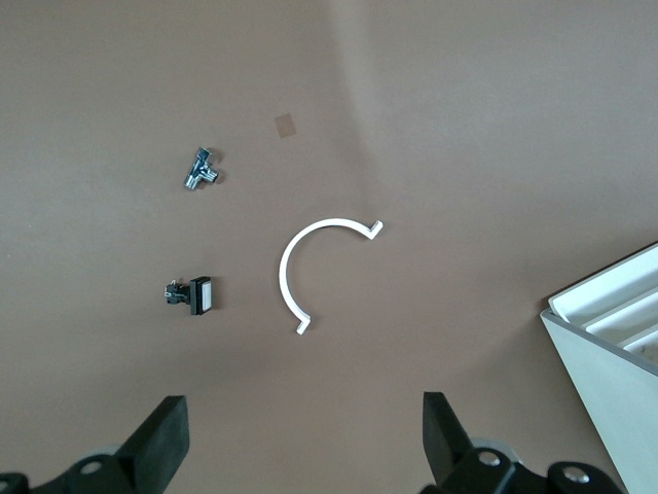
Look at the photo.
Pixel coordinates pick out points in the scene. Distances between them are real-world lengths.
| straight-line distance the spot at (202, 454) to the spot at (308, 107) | 55.0 cm |
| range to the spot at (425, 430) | 14.8 cm |
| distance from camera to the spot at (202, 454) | 62.0 cm |
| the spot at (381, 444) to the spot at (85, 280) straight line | 51.3 cm |
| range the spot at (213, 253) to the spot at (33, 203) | 26.4 cm |
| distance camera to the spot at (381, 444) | 62.4 cm |
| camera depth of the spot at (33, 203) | 56.4 cm |
